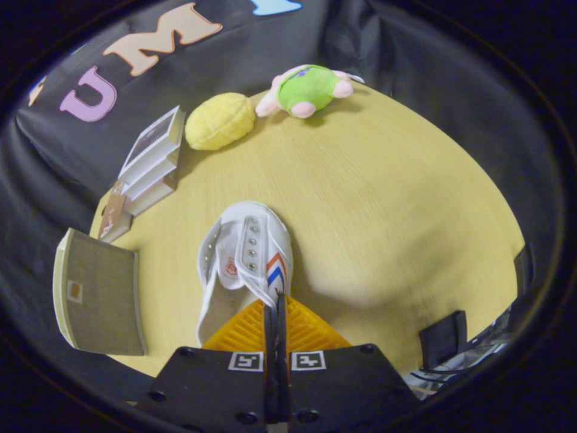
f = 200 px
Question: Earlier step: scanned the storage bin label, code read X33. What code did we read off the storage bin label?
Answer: The label code was X33.

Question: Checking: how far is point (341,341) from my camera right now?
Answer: 8 cm or so.

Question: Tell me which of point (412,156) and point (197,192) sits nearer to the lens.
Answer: Point (412,156), I think.

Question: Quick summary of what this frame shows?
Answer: A fisheye wrist view of a gripper with orange fingers at a white sneaker on a pale wood table, with plush toys, a grey box-like item and a white tiered item around it, and black sheeting with colored letters behind.

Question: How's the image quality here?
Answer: It's evenly lit and clear enough to make out the objects, with strong fisheye distortion and dark edges.

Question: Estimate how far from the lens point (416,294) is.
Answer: It's 17 cm away.

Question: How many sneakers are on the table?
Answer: Just one

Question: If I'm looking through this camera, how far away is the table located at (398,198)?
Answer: It's about 22 cm away.

